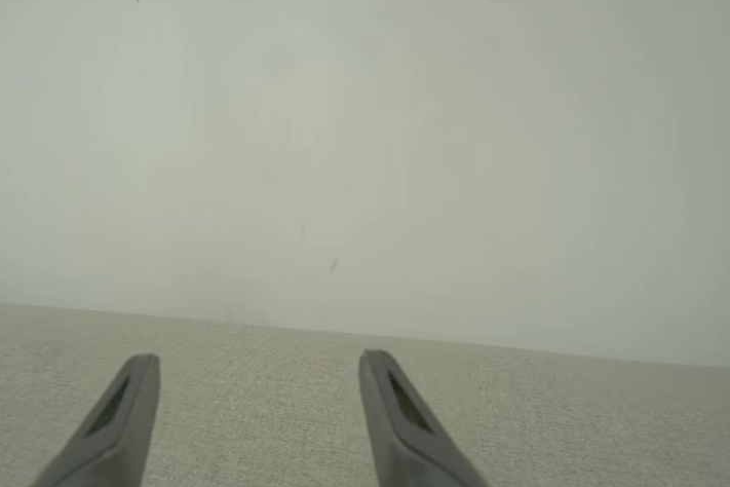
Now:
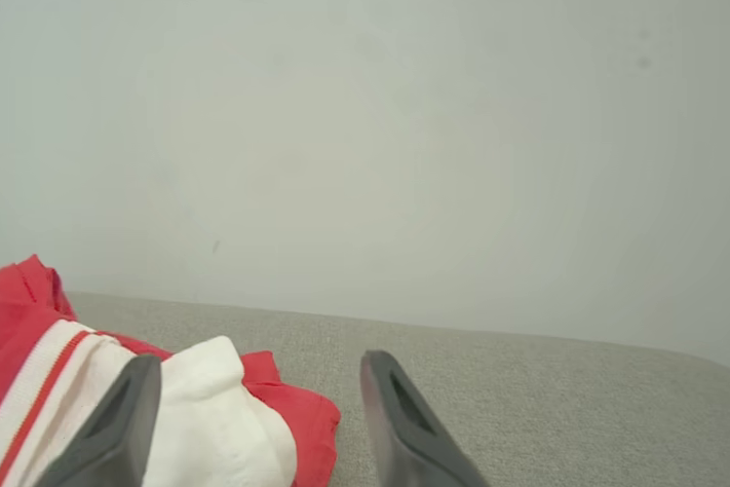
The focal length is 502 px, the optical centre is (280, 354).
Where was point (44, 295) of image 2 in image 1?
moved
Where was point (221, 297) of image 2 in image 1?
[338, 322]
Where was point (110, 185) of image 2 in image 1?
[224, 205]
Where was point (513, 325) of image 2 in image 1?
[690, 352]
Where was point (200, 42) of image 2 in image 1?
[330, 46]
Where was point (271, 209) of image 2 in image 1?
[401, 224]
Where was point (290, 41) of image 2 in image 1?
[432, 37]
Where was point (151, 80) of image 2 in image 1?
[273, 91]
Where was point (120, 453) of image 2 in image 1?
on the gripper
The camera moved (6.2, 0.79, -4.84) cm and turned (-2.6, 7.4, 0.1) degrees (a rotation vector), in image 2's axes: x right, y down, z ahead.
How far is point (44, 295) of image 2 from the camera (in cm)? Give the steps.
Same point in image 1: it moved, so can't triangulate
Depth by eye ~ 18.5 cm
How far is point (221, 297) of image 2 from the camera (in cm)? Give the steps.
Same point in image 1: (338, 322)
Lens distortion: small
Without the rotation = (338, 322) rotated by (2.6, -7.4, -0.1) degrees = (273, 299)
Shift in x = 273 - 221 = 52 px
Pixels from centre = 273 - 280 = -7 px
Depth = (focal length * move right - pixels from centre * move ahead) / shift = (502 * 6.2 - (-7) * (-4.84)) / 52 = (3112.4 - 33.88) / 52 = 3078.52 / 52 = 59.2 cm
